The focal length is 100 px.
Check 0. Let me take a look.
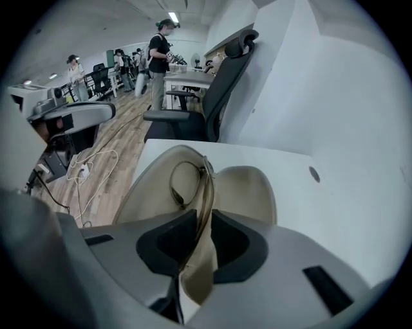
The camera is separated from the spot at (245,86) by 19.7 inches.
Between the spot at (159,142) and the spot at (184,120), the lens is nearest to the spot at (159,142).
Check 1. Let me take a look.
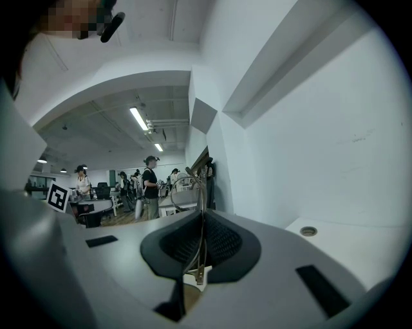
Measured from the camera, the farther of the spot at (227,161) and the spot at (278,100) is the spot at (227,161).
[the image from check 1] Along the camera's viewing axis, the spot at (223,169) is 26.7 inches out.
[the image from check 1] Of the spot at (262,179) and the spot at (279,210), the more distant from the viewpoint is the spot at (262,179).
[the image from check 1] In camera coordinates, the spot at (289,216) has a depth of 14.7 inches.
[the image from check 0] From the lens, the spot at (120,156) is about 38.5 inches away.
